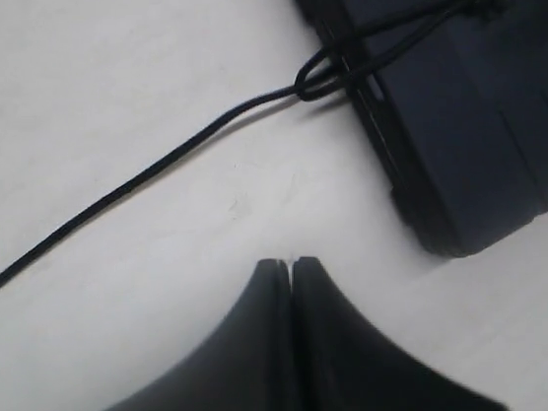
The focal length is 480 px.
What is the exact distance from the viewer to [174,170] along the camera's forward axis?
0.361m

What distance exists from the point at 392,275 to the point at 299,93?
156 millimetres

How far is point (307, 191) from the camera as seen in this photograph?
373 mm

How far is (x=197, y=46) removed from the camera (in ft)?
1.232

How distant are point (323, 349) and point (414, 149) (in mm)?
273

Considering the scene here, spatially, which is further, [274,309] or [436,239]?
[436,239]

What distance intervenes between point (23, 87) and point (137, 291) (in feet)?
0.550

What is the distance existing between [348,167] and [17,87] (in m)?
0.250

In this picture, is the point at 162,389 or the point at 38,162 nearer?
the point at 162,389

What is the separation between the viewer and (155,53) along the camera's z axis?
0.370 m

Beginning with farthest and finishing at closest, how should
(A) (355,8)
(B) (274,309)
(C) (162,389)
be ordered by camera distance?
(A) (355,8), (B) (274,309), (C) (162,389)

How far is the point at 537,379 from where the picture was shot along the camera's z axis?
1.234ft

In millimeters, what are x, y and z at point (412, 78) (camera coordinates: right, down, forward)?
(96, -88, 332)

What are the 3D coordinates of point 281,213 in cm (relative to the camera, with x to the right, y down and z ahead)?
(0.6, 0.6, 36.8)

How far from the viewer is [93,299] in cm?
34.1

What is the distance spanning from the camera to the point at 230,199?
0.364 meters

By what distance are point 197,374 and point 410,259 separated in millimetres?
329

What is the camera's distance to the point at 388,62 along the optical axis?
1.084 feet

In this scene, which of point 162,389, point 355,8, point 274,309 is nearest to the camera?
point 162,389

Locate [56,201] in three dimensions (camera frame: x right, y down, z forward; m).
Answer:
(-0.152, -0.003, 0.347)

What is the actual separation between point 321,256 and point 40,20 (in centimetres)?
27.2

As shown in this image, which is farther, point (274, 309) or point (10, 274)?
point (10, 274)

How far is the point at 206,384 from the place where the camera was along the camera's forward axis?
0.066 meters
